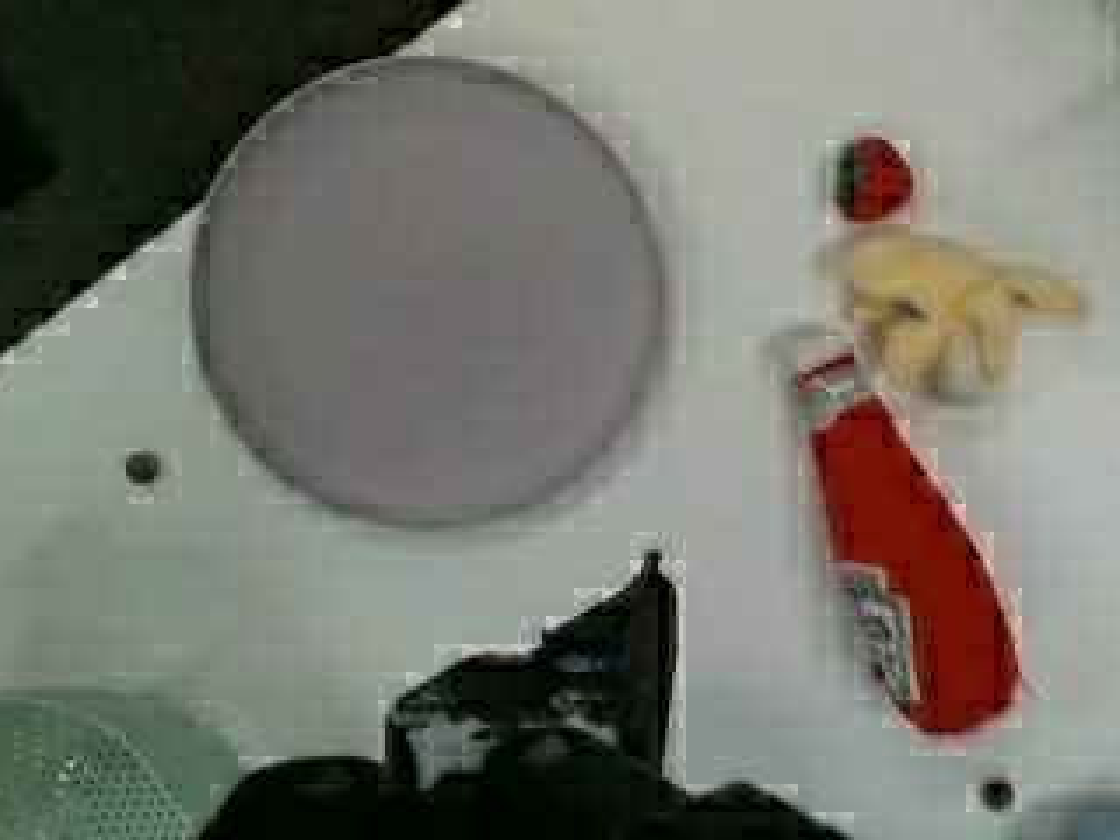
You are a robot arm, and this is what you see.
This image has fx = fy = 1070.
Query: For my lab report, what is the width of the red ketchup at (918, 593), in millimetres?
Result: approx. 63 millimetres
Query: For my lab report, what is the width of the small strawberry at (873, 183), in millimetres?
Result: approx. 41 millimetres
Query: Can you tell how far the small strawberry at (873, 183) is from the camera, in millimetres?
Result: approx. 550 millimetres
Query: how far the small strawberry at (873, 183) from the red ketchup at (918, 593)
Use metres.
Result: approx. 0.208 metres
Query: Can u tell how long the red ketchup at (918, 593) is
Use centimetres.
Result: approx. 19.5 centimetres
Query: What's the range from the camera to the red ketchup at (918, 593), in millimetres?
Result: approx. 533 millimetres
